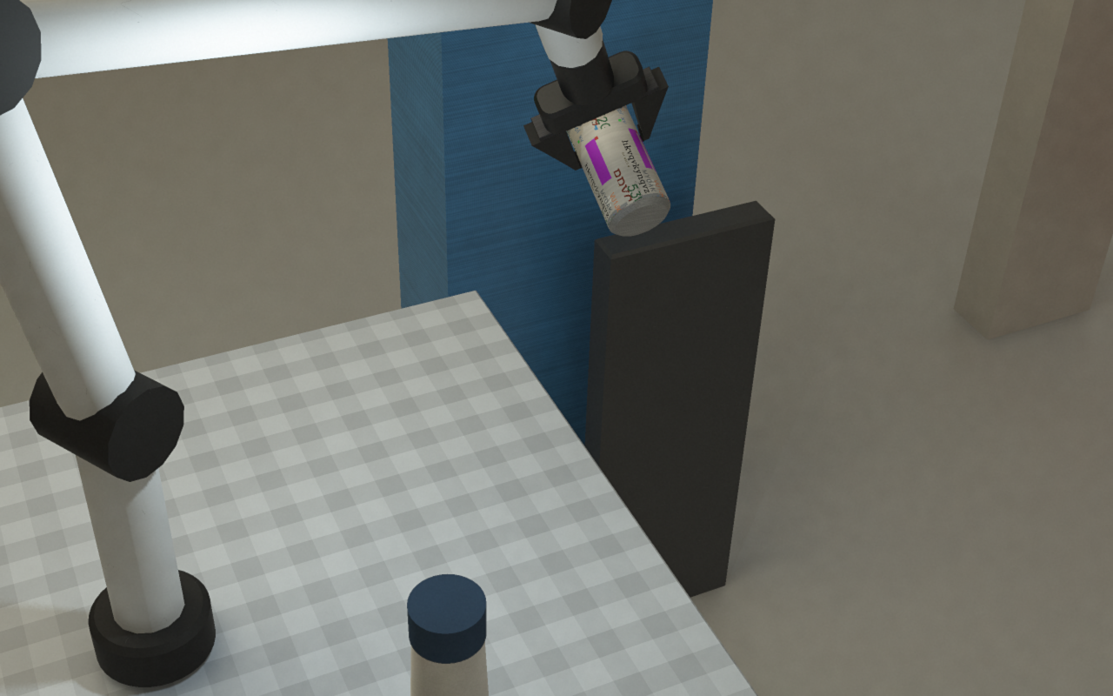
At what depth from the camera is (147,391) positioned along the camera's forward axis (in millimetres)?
789

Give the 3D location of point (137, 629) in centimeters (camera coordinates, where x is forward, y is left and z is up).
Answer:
(89.2, 24.9, -16.8)

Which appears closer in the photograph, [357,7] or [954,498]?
[357,7]

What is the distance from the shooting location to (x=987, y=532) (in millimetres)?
2361

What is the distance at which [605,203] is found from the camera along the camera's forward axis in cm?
119.0

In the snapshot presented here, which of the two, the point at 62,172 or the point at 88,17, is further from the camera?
the point at 62,172

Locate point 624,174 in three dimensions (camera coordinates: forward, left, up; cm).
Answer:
(118.4, -5.4, 13.7)

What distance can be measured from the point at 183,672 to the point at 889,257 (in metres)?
2.266

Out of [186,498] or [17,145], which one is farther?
[186,498]

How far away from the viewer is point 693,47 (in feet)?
5.883

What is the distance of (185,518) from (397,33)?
37.4cm

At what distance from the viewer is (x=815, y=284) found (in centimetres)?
287.8

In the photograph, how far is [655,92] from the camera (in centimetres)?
114.4

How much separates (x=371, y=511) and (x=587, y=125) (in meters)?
0.374

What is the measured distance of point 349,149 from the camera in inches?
127.25

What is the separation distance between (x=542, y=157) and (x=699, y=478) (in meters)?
0.543

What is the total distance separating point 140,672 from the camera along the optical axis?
2.930ft
